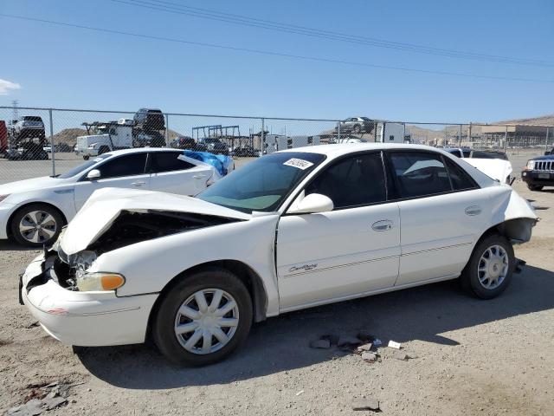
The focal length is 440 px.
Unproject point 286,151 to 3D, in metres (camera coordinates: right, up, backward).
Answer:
(0.09, 0.57, -4.43)

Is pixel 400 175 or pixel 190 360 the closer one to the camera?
pixel 190 360

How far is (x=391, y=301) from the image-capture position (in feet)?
14.9

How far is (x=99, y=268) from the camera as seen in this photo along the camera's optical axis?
9.43 ft

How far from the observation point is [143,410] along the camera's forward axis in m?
2.71

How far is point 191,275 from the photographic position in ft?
10.2

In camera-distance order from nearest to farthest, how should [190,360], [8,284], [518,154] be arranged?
1. [190,360]
2. [8,284]
3. [518,154]

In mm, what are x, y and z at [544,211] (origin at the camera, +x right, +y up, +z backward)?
(6105, -89, -10148)

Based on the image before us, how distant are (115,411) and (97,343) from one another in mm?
471

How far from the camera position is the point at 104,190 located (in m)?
4.19

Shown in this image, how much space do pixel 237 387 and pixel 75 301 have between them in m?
1.20

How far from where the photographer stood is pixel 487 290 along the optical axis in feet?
14.8

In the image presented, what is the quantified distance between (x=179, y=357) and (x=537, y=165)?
13889 mm

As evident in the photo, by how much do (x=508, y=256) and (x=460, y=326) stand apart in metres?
1.15

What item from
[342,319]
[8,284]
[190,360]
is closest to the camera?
[190,360]

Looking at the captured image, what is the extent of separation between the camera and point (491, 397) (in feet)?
9.44

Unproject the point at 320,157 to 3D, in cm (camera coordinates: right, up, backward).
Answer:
(38, 45, -390)

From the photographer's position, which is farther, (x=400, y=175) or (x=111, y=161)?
(x=111, y=161)

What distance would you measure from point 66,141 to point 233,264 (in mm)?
19915

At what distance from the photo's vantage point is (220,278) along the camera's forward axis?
3164 mm

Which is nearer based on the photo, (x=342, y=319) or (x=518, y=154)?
(x=342, y=319)

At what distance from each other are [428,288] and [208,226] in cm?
290

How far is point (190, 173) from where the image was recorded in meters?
8.17
